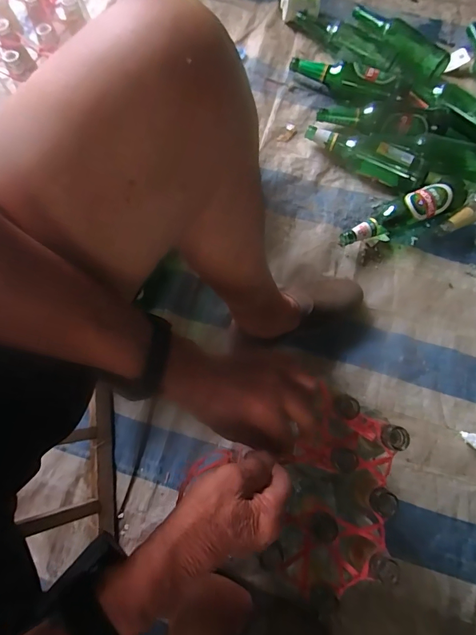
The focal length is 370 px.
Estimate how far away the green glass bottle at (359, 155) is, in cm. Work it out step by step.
Edges: (306, 129), (425, 181)
True span ≈ 27.0 cm
Span in pixels = √((425 − 306)² + (181 − 129)²) = 130 px
Distance = focal length × true span / span in pixels = 370 × 27.0 / 130 = 76.8 cm
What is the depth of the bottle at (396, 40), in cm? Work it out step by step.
Edges: (353, 9), (443, 72)
True span ≈ 26.6 cm
Span in pixels = √((443 − 353)² + (72 − 9)²) = 110 px
Distance = focal length × true span / span in pixels = 370 × 26.6 / 110 = 89.5 cm
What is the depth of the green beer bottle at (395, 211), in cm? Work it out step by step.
Edges: (338, 244), (467, 191)
True span ≈ 27.8 cm
Span in pixels = √((467 − 338)² + (244 − 191)²) = 139 px
Distance = focal length × true span / span in pixels = 370 × 27.8 / 139 = 74.0 cm
